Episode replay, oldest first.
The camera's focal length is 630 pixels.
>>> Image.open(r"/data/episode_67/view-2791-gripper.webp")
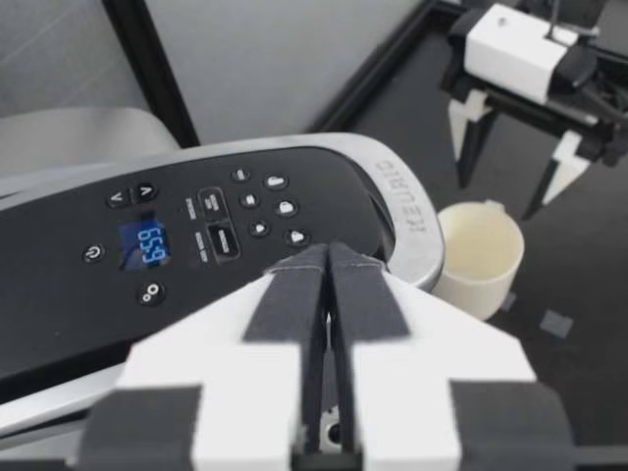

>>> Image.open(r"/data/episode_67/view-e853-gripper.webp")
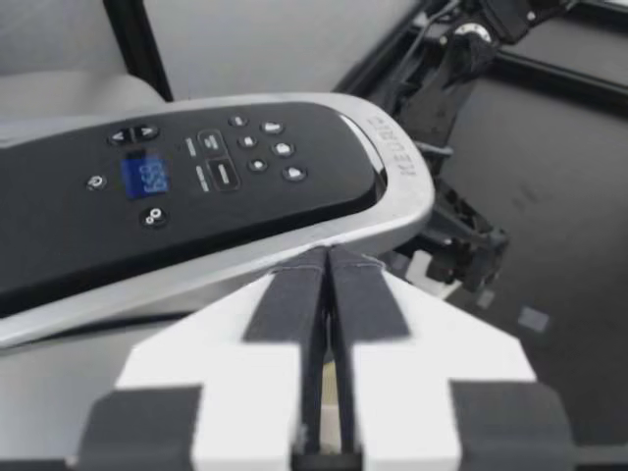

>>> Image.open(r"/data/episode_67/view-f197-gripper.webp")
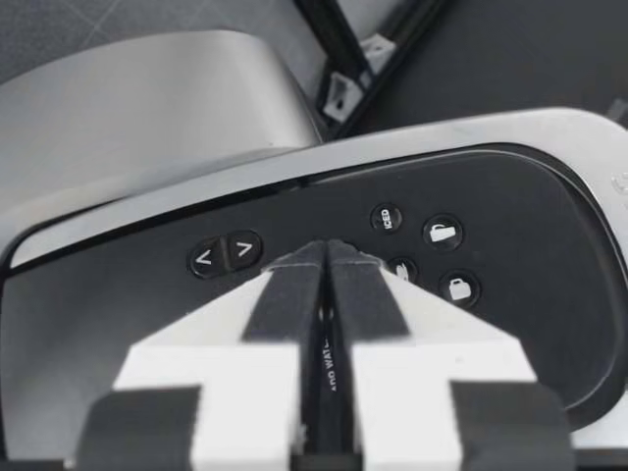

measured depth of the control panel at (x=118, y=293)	18.0 centimeters
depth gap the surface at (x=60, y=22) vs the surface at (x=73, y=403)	10.9 centimeters
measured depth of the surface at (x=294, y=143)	20.3 centimeters
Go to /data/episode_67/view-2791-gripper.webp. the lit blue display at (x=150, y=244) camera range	24.6 centimeters
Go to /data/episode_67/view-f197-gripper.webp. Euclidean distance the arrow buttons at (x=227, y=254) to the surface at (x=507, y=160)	8.1 centimeters
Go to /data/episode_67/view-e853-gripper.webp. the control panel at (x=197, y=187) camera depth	24.9 centimeters
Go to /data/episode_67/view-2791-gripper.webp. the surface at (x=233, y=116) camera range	55.7 centimeters
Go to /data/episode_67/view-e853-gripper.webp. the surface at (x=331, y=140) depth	27.9 centimeters
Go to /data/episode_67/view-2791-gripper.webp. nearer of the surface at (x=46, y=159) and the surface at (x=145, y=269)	The surface at (x=145, y=269)
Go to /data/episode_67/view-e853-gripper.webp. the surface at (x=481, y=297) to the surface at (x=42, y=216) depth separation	29.2 centimeters
